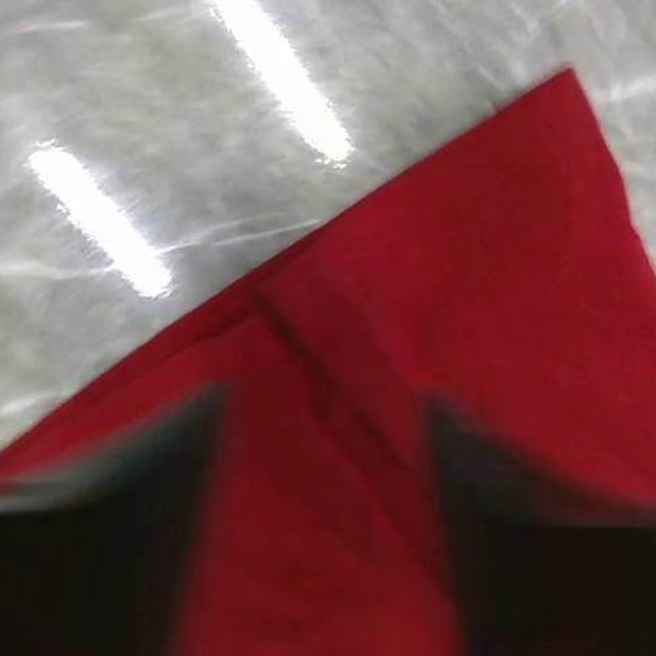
Prompt: How far past the fingertips, in the pointing direction, is the red cloth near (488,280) in centimetres?
Response: 5.4

